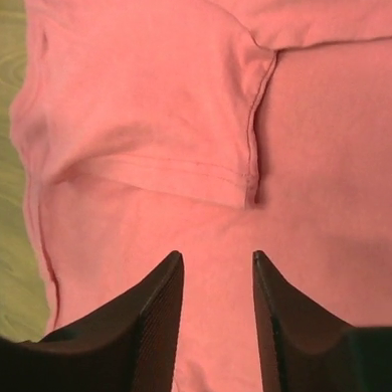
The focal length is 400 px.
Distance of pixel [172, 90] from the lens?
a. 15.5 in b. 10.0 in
b.
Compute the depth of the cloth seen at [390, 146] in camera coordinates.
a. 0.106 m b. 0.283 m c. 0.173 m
c.
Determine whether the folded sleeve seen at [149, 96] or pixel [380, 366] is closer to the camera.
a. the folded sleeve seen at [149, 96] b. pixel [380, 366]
b.
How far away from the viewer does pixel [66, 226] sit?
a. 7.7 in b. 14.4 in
b.
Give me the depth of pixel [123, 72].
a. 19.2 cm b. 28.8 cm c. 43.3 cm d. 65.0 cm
b.
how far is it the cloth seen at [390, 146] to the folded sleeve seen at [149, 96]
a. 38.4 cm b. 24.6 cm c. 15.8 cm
c.
